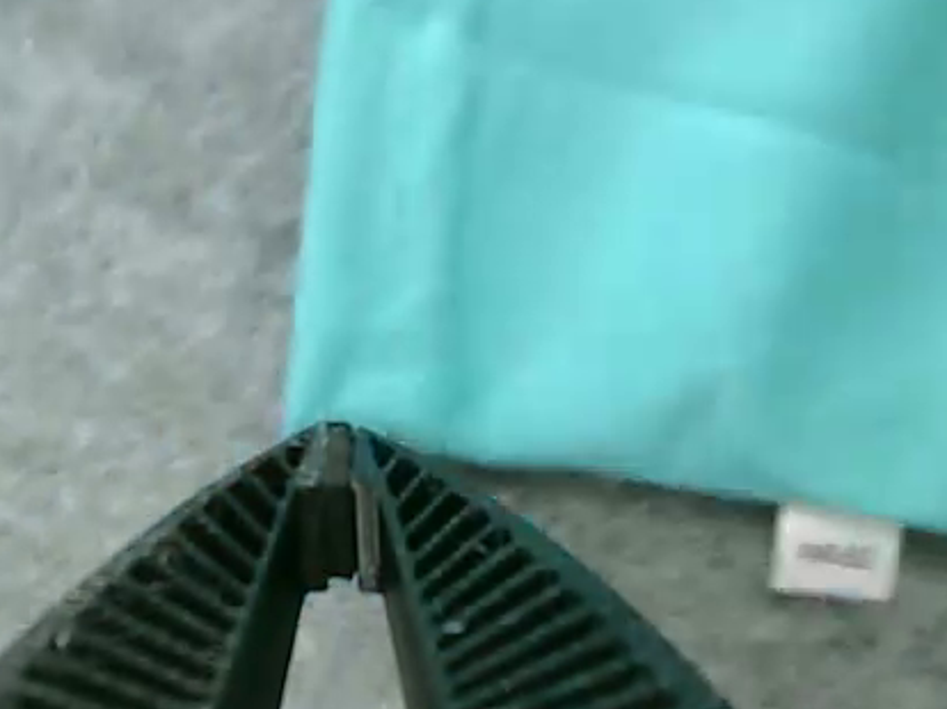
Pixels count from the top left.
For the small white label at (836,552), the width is 1.5cm.
